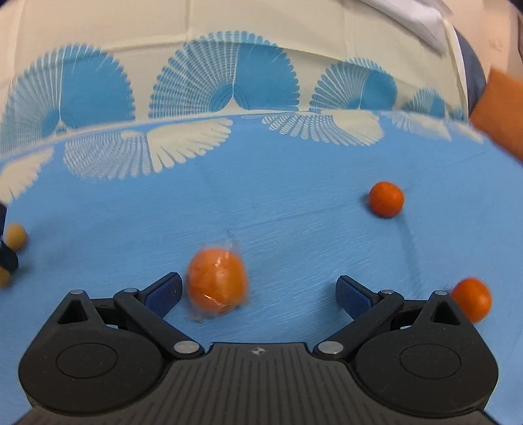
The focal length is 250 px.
From where the picture was taken, the orange at (216, 273) is about 12.9 cm away.
The orange at (216, 273) has a width of 3.4 cm.
